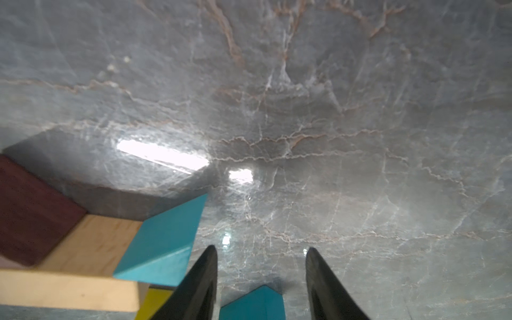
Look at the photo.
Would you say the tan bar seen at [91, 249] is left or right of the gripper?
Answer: left
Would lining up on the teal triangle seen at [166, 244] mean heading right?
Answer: no
